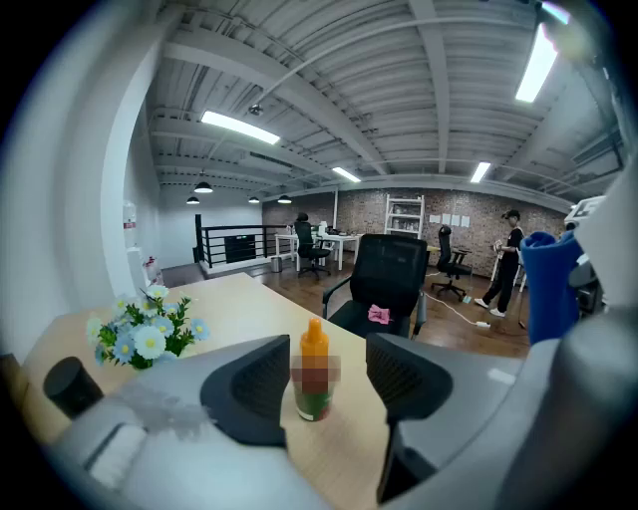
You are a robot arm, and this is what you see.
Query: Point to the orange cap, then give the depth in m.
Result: (x=314, y=339), 0.16 m
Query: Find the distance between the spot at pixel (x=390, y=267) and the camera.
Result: About 0.99 m.
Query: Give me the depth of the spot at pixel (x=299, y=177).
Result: About 4.40 m.
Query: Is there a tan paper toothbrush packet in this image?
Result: No.
